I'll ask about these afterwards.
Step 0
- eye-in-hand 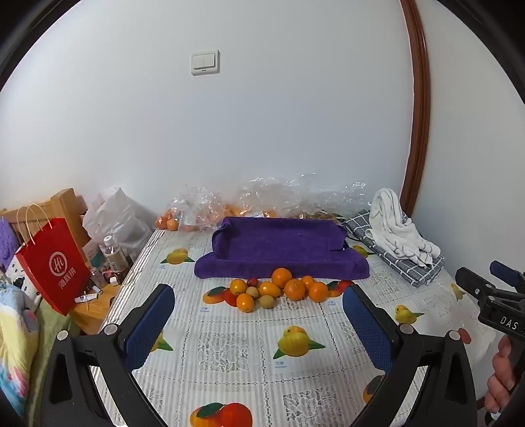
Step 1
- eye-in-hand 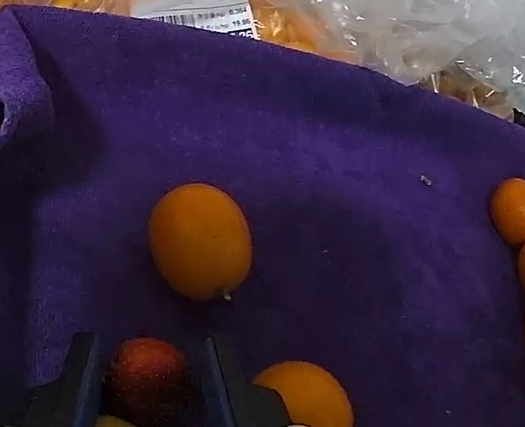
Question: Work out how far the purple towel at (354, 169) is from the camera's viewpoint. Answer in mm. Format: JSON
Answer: {"value_mm": 229}

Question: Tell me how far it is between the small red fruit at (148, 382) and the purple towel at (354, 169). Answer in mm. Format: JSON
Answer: {"value_mm": 152}

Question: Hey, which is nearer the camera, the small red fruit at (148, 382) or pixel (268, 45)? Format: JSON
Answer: {"value": "small red fruit at (148, 382)"}

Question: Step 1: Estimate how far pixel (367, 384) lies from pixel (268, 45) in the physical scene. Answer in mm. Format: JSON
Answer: {"value_mm": 144}

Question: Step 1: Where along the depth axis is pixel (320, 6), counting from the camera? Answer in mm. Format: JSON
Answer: {"value_mm": 230}

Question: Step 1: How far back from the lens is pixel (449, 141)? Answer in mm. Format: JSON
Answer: {"value_mm": 264}

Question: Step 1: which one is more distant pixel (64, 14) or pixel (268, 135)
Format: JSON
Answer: {"value": "pixel (268, 135)"}

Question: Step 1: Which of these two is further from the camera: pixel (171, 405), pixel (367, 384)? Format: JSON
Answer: {"value": "pixel (367, 384)"}

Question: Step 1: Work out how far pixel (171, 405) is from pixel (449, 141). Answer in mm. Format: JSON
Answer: {"value_mm": 219}

